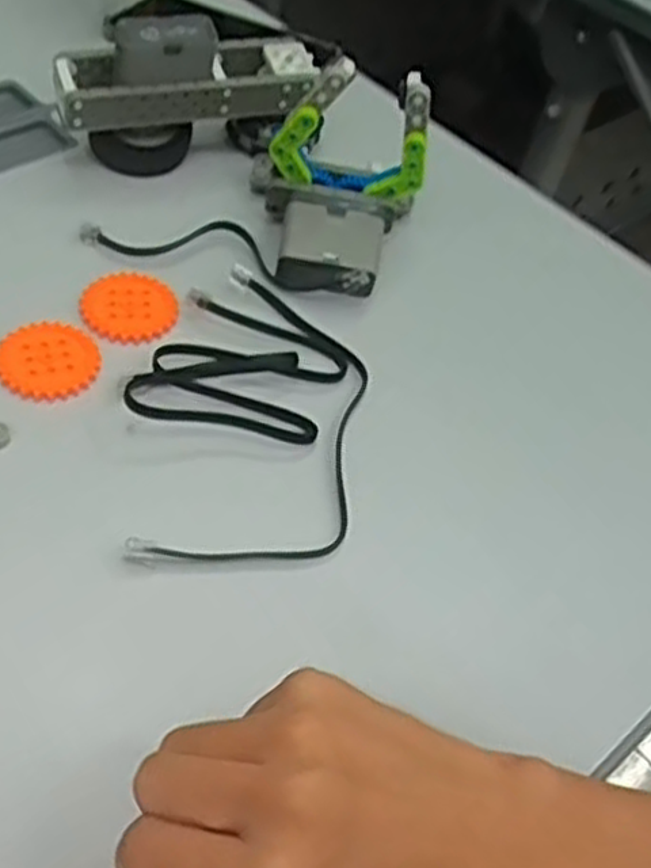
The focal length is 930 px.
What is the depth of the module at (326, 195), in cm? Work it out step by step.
Edges: (342, 57), (344, 293)
True span ≈ 13.0 cm
Span in pixels = √((344 - 342)² + (293 - 57)²) = 236 px
Distance from the camera = focal length · true span / span in pixels = 930 · 13.0 / 236 = 51.2 cm
